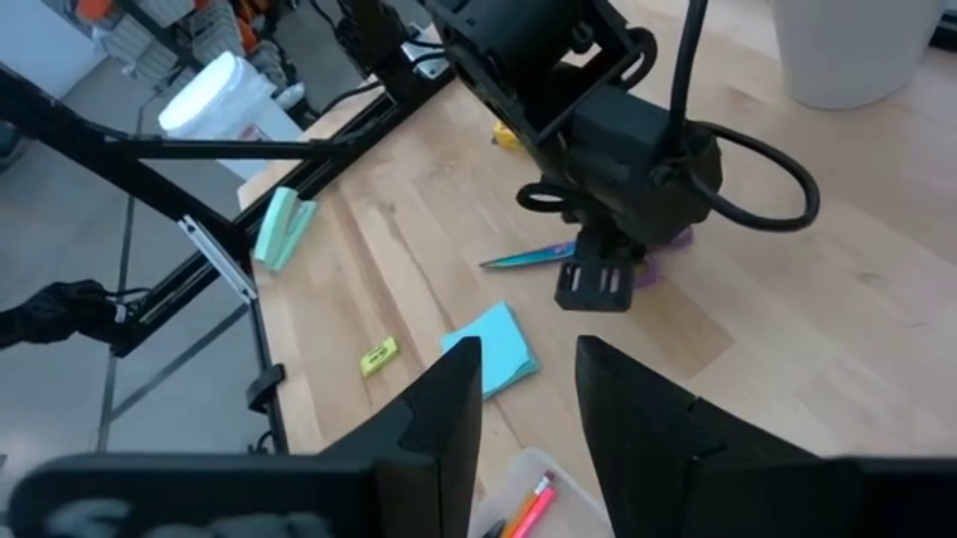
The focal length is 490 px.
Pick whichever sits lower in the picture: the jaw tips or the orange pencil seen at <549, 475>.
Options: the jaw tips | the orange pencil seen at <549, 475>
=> the orange pencil seen at <549, 475>
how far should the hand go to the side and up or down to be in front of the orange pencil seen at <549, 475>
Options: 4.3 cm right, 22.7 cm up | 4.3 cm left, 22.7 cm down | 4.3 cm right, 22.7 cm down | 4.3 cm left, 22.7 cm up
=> 4.3 cm right, 22.7 cm down
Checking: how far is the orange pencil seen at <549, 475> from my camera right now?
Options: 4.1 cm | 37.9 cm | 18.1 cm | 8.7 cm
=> 37.9 cm
